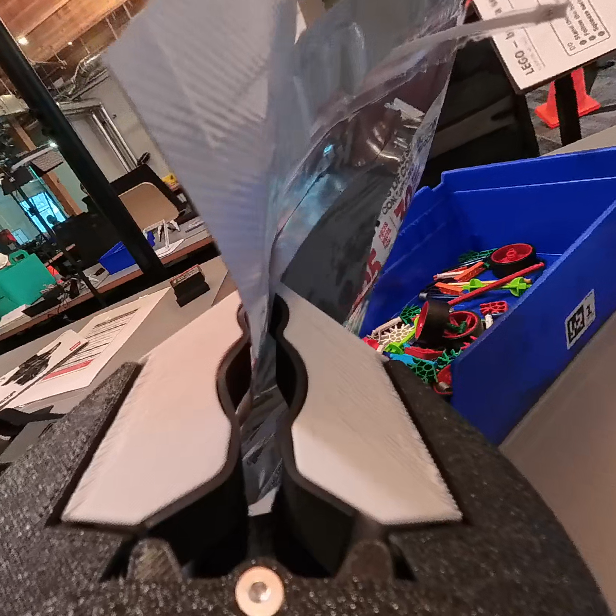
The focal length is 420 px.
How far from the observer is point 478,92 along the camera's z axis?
1399 mm

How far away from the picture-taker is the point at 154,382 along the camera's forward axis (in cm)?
8.6

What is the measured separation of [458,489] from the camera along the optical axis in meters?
0.07

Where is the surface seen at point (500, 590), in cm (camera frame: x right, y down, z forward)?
(2.5, 3.8, 5.6)

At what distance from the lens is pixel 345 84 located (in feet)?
0.37

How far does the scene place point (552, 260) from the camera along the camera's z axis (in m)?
0.46

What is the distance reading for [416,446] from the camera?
0.08 meters

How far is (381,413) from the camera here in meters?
0.08

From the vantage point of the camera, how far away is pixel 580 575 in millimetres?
59

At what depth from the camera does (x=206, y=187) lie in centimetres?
7.9
